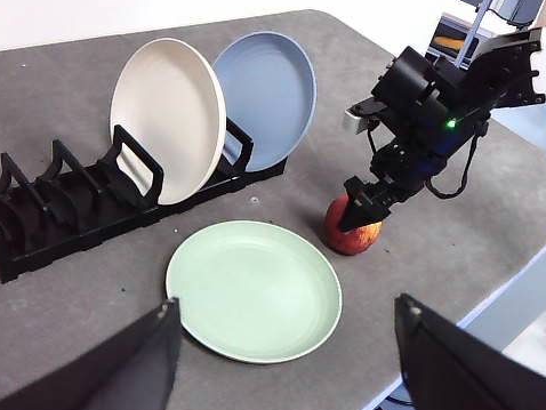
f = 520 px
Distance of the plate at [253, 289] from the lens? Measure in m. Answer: It's 0.605m away.
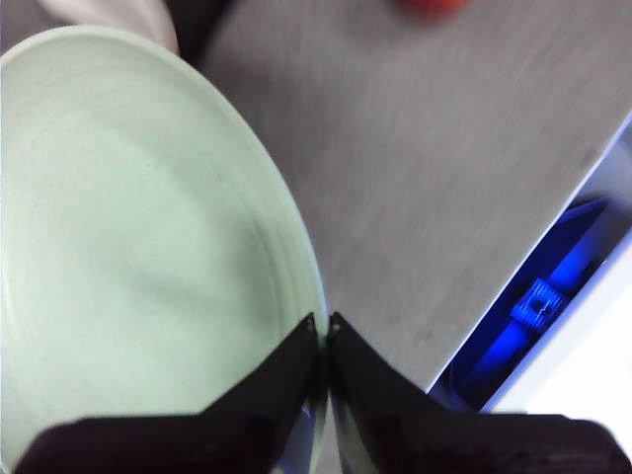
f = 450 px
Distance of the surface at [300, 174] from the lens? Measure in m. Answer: It's 0.386m away.
